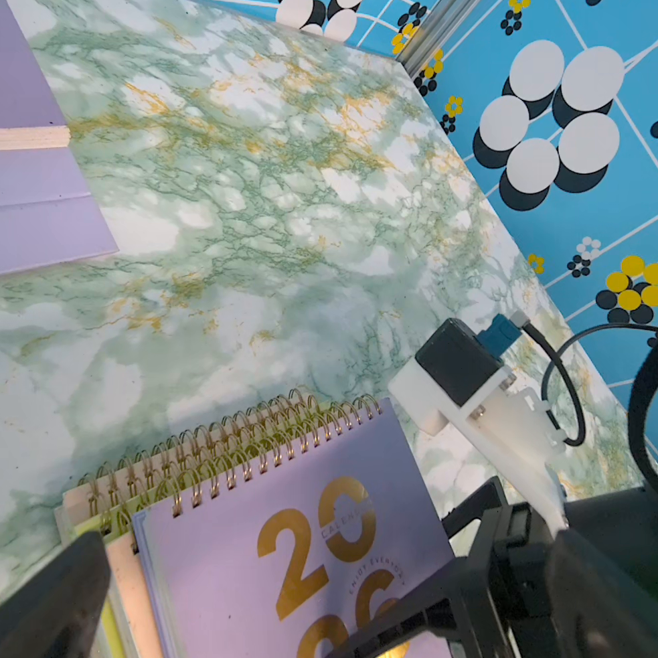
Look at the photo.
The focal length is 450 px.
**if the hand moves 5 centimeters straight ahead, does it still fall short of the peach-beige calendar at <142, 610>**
no

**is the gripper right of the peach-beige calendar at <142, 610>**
yes

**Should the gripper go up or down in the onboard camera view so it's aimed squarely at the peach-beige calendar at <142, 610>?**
down

